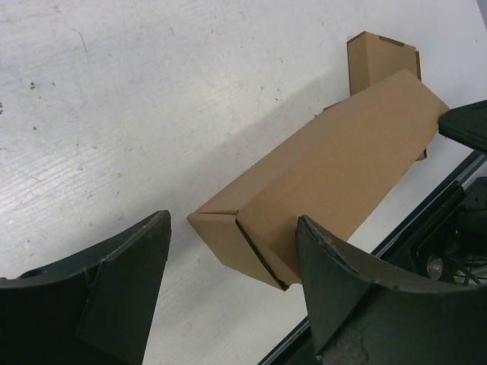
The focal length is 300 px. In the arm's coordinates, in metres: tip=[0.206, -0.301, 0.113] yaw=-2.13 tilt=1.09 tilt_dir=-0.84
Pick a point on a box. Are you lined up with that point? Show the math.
Box: at (376, 56)
Spot straight below the gripper: (226, 220)
Gap right in the picture ≈ 0.193 m
Gap up in the picture ≈ 0.175 m
Picture right, in the arm's axes = (cos(yaw), sin(yaw)) = (cos(-2.13), sin(-2.13)) = (-0.531, -0.848)
Picture up, in the arm's axes = (-sin(yaw), cos(yaw)) = (0.848, -0.531)
Move = gap right × picture right + gap up × picture up = 0.193 × (-0.531, -0.848) + 0.175 × (0.848, -0.531) = (0.046, -0.257) m
Goal = tip + move = (0.206, -0.301) + (0.046, -0.257) = (0.252, -0.558) m
Length of the move = √(0.046² + (-0.257)²) = 0.261 m
Lined up (within 0.02 m)? 0.261 ≥ 0.02, so no
